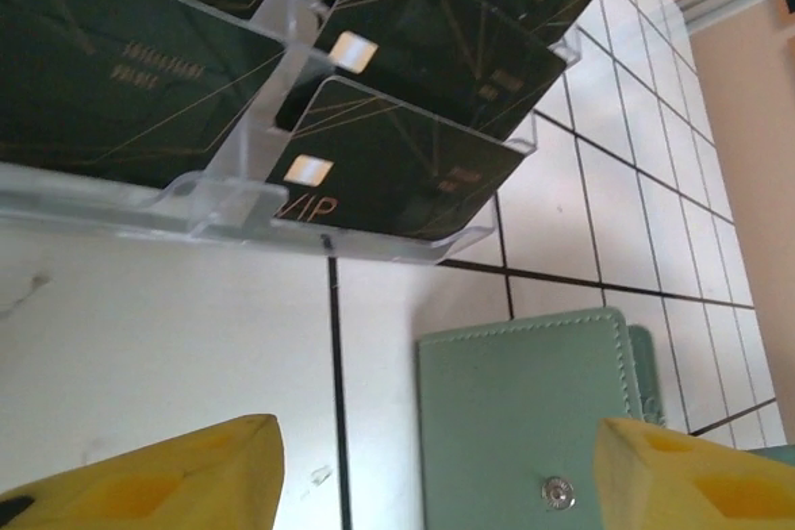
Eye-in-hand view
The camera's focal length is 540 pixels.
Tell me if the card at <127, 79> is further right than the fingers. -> no
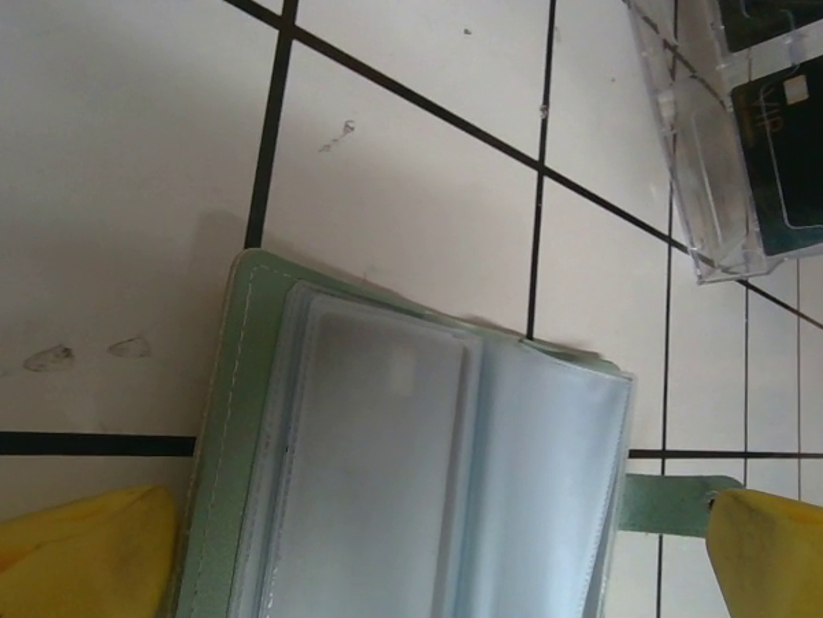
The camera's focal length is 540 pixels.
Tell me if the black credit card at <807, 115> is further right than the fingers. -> yes
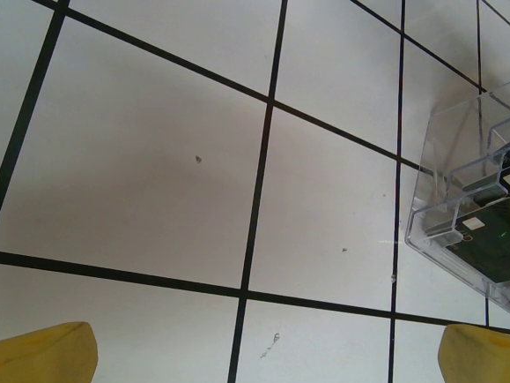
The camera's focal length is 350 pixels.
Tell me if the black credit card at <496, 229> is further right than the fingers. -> yes
